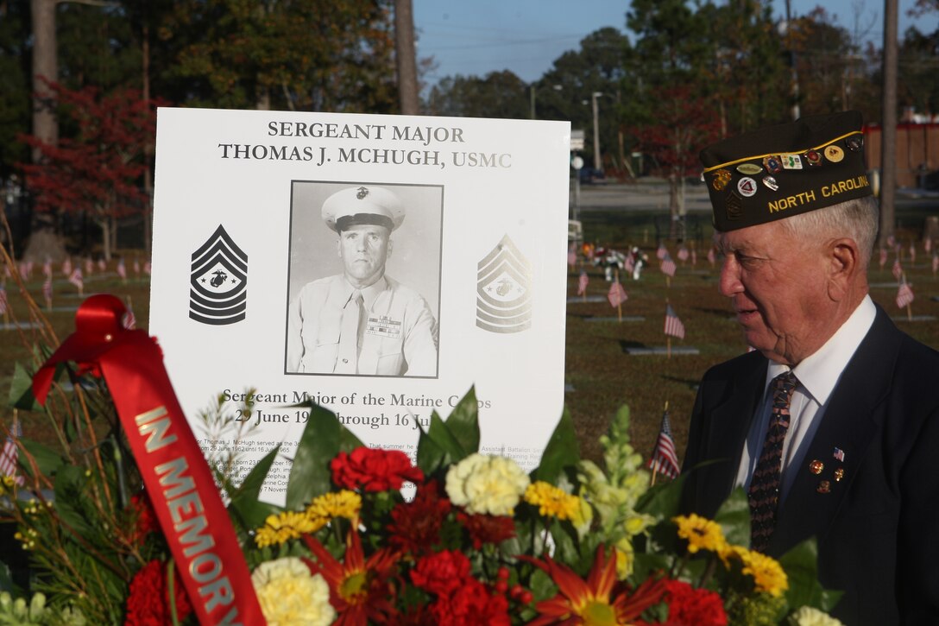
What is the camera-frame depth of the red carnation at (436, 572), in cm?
179.2
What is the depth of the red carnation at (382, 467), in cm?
194.2
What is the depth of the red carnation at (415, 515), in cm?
188.7
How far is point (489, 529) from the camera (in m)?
1.889
